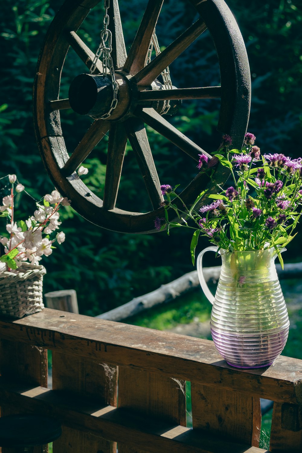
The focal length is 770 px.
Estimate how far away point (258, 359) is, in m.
1.666
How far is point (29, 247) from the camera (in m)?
2.121
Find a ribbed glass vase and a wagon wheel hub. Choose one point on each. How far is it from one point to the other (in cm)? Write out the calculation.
Ribbed glass vase: at (247, 308), depth ≈ 163.7 cm
Wagon wheel hub: at (102, 96), depth ≈ 182.9 cm
Offset in the image plane ≈ 58.0 cm
Depth offset = 182.9 − 163.7 = 19.2 cm
Distance = √(offset in the image plane² + depth offset²) = √(58.0² + 19.2²) = 61.1 cm
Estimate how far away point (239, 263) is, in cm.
165.3
